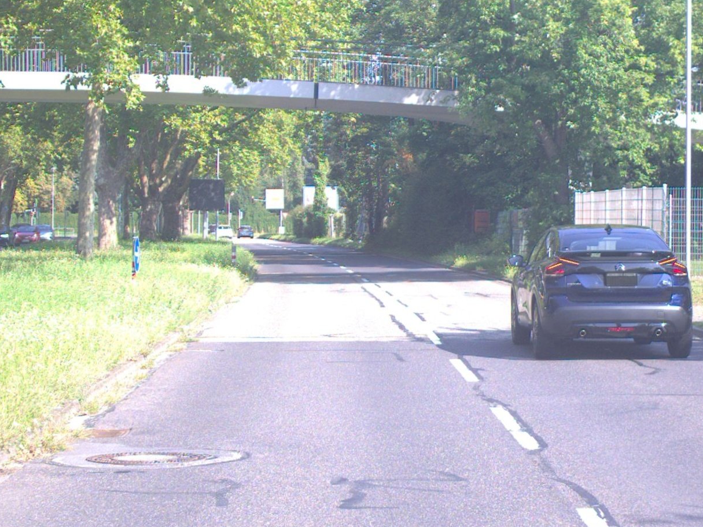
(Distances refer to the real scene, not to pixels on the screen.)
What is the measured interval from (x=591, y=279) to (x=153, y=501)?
435 inches

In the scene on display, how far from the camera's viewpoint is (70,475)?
12.1 m

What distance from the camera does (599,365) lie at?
68.4 ft

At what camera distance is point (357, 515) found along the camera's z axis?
1028 cm

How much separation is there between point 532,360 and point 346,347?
311cm

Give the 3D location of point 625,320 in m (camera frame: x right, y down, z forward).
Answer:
(2.94, 0.61, 21.21)

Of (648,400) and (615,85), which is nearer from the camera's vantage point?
(648,400)

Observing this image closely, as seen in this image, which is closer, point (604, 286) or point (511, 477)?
point (511, 477)

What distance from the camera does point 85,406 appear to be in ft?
51.9

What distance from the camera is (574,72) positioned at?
169 feet

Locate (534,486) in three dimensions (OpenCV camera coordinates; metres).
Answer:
(1.05, 1.28, 11.42)

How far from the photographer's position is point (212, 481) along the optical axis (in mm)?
11741

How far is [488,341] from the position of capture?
25.4m

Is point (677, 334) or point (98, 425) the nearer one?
point (98, 425)

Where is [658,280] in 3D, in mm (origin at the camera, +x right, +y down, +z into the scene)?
(3340, 183, 21562)

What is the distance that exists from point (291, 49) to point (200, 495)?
112ft

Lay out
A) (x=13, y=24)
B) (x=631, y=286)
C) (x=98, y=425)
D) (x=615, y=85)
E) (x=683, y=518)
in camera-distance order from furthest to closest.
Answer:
1. (x=615, y=85)
2. (x=13, y=24)
3. (x=631, y=286)
4. (x=98, y=425)
5. (x=683, y=518)

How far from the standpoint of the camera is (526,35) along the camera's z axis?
5185 cm

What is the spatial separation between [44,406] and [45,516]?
13.1ft

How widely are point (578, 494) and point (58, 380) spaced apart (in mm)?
5998

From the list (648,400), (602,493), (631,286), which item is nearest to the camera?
(602,493)

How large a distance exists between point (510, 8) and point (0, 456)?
41078 millimetres

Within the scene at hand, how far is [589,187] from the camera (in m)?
53.4
